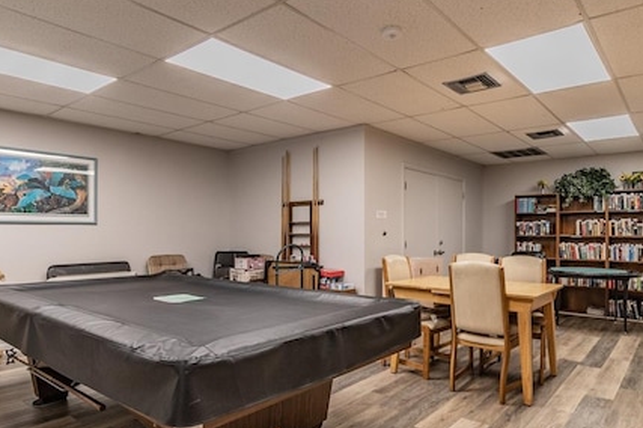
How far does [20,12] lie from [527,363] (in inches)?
154

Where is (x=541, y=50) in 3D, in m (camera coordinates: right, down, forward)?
(1.52, -1.13, 3.08)

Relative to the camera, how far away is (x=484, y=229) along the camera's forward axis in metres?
7.97

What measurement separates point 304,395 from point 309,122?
334 cm

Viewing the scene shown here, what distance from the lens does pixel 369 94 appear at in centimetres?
404

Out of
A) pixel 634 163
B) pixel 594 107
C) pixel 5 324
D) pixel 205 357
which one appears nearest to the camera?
pixel 205 357

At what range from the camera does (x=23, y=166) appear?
4.81m

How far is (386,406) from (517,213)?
5348mm

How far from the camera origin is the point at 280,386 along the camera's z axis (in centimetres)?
154

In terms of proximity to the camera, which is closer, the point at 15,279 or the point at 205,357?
the point at 205,357

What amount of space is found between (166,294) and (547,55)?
315cm

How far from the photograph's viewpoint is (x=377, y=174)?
5369 millimetres

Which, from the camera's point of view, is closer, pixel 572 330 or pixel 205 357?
pixel 205 357

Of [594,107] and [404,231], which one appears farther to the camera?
[404,231]

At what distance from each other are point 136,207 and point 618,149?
670cm

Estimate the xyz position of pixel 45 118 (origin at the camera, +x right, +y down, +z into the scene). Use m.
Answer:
(-2.98, -1.03, 4.99)

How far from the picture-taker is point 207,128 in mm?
5402

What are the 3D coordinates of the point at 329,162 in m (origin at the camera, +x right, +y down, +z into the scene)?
(0.10, -0.63, 5.52)

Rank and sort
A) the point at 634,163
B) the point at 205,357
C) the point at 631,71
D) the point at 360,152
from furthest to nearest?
the point at 634,163 → the point at 360,152 → the point at 631,71 → the point at 205,357

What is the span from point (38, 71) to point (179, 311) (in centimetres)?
253

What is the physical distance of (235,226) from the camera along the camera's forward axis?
22.1 feet

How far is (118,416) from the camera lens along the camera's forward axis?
2.95 meters

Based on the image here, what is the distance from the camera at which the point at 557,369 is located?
12.8 ft
